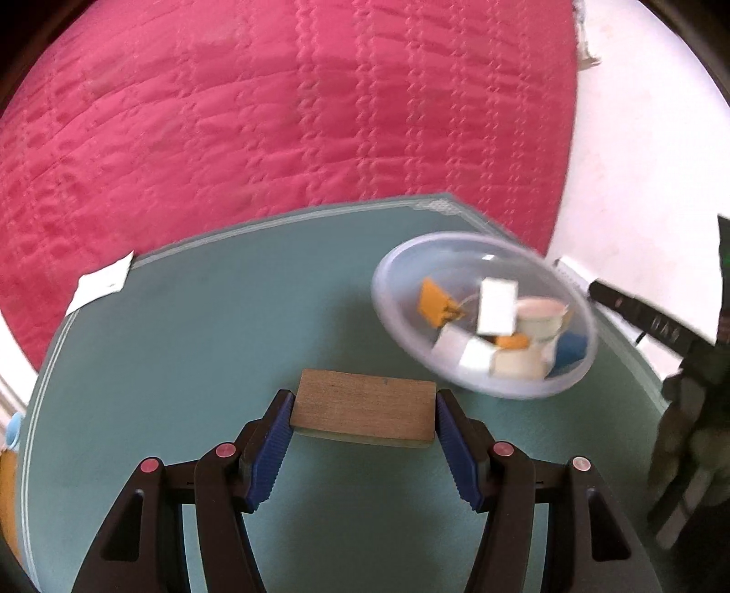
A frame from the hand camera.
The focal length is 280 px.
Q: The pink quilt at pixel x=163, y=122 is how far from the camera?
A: 10.8 in.
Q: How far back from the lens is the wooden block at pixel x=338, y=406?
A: 4.3 in.
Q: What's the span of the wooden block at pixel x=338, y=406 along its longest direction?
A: 2.3 in.
